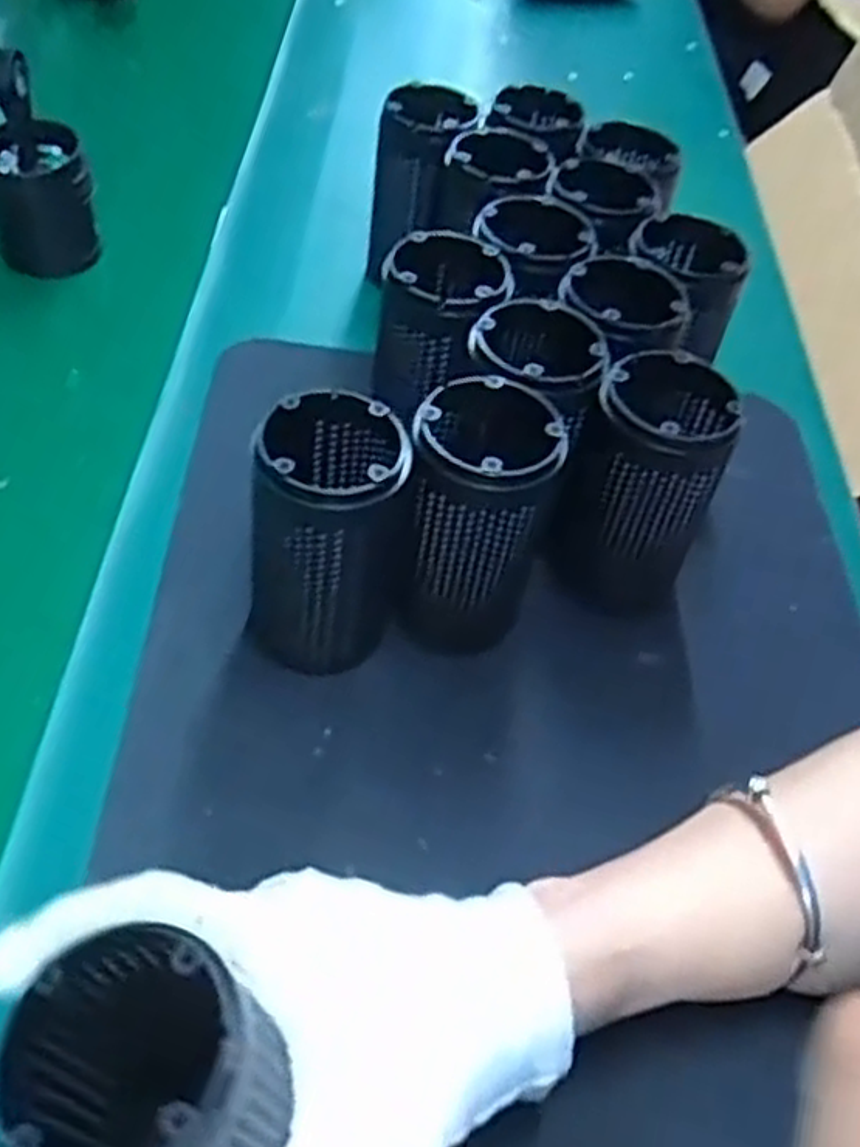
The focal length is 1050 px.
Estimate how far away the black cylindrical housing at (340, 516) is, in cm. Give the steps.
Endpoints: (337, 390), (319, 676)
Physical span: about 10.6 cm
Span in pixels = sqrt((337 - 319)^2 + (676 - 390)^2) = 287 px
Distance = focal length * physical span / span in pixels = 1050 * 10.6 / 287 = 38.8 cm
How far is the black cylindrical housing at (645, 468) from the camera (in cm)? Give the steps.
Endpoints: (691, 356), (596, 607)
Physical span: about 10.8 cm
Span in pixels = sqrt((691 - 596)^2 + (607 - 356)^2) = 268 px
Distance = focal length * physical span / span in pixels = 1050 * 10.8 / 268 = 42.3 cm
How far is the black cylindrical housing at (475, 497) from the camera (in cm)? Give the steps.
Endpoints: (490, 376), (475, 653)
Physical span: about 10.6 cm
Span in pixels = sqrt((490 - 475)^2 + (653 - 376)^2) = 277 px
Distance = focal length * physical span / span in pixels = 1050 * 10.6 / 277 = 40.2 cm
